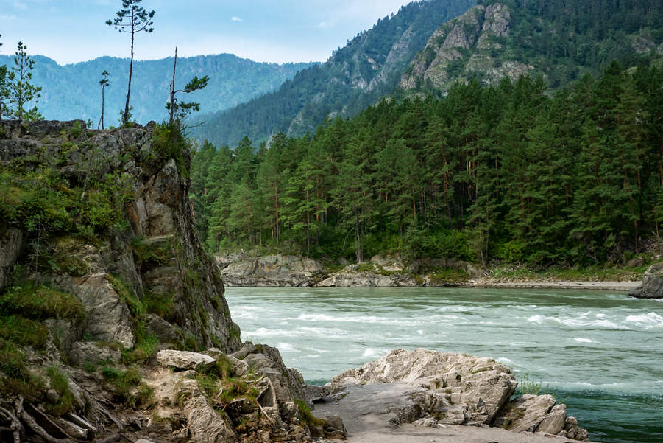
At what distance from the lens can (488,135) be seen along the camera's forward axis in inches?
2949

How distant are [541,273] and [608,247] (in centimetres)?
752

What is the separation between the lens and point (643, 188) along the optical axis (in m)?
64.5

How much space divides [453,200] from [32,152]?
68348 millimetres

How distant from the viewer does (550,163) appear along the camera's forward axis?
66.9 m

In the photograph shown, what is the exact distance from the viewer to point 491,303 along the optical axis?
41658mm

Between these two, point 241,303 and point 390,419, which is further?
point 241,303

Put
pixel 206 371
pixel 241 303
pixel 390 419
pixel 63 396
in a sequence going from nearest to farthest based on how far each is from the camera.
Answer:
1. pixel 63 396
2. pixel 206 371
3. pixel 390 419
4. pixel 241 303

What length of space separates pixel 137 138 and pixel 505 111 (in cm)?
7099

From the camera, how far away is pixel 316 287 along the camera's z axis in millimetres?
64315

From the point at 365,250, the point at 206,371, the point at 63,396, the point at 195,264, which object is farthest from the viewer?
the point at 365,250

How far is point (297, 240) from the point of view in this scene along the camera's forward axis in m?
76.8

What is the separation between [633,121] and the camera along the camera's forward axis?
216ft

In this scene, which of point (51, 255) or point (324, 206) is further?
point (324, 206)

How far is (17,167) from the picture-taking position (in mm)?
12182

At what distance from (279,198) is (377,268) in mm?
18811

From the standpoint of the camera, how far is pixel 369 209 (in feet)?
243

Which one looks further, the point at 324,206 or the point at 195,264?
the point at 324,206

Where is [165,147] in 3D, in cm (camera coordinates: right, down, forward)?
(-413, -183, 1420)

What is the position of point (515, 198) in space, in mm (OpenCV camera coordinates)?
(22303, -2764, 69831)

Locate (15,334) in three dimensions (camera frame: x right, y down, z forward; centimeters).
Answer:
(-465, 165, 838)

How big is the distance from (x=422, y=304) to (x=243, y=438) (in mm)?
33833

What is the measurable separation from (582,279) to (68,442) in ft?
197
